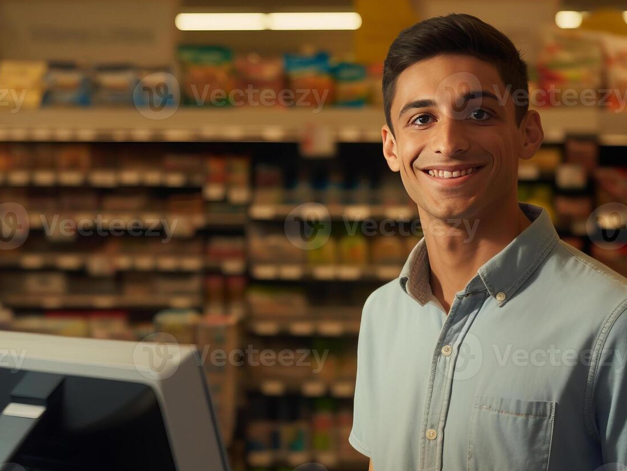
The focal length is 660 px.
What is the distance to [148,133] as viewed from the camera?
3650mm

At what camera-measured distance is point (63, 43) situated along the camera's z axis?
176 inches

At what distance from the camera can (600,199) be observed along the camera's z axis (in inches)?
143

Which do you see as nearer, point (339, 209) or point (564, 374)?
point (564, 374)

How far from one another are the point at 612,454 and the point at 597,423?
52 mm

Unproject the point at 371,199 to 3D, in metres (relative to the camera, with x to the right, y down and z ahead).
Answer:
(0.32, -0.20, 3.72)

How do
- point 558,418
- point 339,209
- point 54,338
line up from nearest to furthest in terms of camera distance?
point 54,338 → point 558,418 → point 339,209

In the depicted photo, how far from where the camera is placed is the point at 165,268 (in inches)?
151

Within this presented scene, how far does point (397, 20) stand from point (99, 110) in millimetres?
1800

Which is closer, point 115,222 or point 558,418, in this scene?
point 558,418

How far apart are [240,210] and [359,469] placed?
159 centimetres

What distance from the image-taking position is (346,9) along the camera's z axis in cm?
654

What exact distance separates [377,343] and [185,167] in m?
2.66

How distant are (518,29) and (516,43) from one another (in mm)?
140

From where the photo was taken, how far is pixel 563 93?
12.0 ft

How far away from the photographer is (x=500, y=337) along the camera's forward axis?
116cm

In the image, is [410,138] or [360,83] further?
[360,83]

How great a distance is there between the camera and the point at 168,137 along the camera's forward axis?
3662 mm

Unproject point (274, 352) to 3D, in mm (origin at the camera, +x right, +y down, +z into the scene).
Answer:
(-224, 666, 3778)

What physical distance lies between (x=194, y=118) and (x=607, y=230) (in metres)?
2.31

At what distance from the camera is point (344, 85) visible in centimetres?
379

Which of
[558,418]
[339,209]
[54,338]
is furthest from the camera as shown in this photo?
[339,209]

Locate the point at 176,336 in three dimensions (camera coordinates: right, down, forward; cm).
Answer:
(-73, 54, 353)
